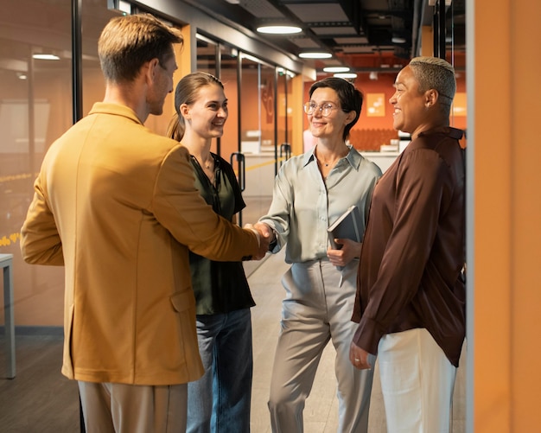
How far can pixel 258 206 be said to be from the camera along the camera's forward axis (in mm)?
10484

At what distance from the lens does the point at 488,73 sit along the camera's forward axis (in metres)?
1.49

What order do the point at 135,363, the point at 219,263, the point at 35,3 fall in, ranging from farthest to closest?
the point at 35,3, the point at 219,263, the point at 135,363

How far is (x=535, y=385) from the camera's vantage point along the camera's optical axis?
4.95 feet

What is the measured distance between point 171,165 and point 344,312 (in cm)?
121

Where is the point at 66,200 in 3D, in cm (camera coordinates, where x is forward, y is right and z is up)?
(201, -54, 4)

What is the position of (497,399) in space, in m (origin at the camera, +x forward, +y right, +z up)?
(1.53, 0.46, -0.37)

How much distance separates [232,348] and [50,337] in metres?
1.19

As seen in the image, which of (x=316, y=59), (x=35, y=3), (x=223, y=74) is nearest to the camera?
(x=35, y=3)

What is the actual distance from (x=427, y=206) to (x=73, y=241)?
98cm

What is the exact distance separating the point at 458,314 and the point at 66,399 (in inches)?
95.1

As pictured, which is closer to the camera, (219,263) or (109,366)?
(109,366)

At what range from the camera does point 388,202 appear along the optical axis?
229 centimetres

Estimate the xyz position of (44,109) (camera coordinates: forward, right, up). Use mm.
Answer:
(3520, -1057, 501)

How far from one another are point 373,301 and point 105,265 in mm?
791

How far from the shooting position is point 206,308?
2773 mm

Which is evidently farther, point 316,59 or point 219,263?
point 316,59

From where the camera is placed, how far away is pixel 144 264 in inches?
77.9

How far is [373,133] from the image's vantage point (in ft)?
75.4

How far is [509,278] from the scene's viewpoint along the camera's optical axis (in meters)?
1.51

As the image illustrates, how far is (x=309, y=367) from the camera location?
3.01 meters

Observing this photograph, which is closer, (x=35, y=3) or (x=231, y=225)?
(x=231, y=225)

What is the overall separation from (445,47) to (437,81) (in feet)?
6.97
